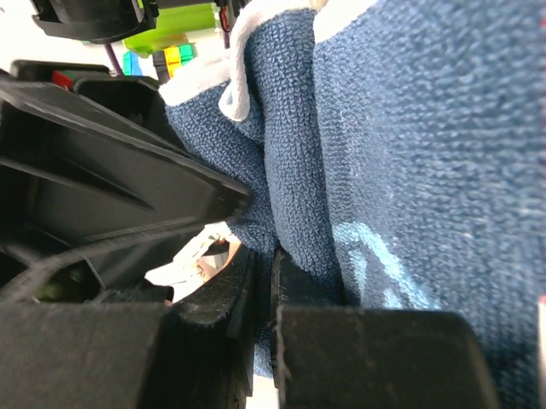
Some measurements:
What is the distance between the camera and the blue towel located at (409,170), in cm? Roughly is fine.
6 centimetres.
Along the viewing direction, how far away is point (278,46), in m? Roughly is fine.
0.09 metres.
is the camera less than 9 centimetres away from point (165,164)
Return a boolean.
False
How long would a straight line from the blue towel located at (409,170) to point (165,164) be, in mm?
80 millimetres.
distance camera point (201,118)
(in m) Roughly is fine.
0.11 metres.
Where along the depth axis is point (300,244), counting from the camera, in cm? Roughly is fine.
11 centimetres.
